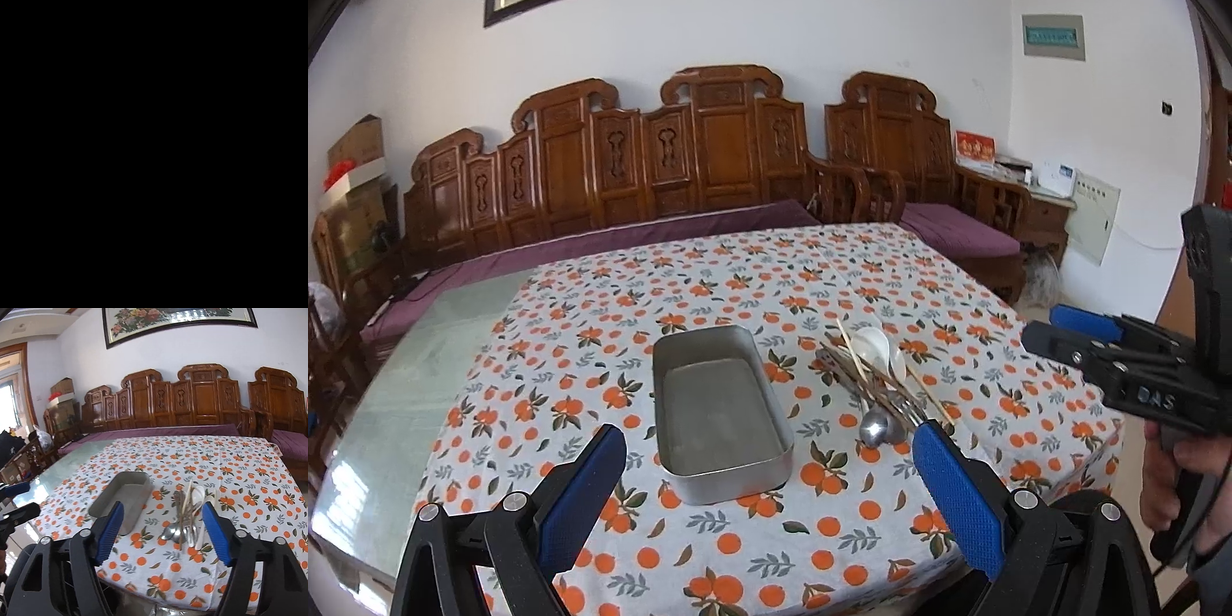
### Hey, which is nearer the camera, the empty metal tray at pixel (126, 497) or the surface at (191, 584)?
The surface at (191, 584)

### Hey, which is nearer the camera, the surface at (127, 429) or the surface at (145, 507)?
The surface at (145, 507)

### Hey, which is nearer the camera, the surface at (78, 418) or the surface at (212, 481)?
The surface at (212, 481)

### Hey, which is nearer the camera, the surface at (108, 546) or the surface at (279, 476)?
The surface at (108, 546)

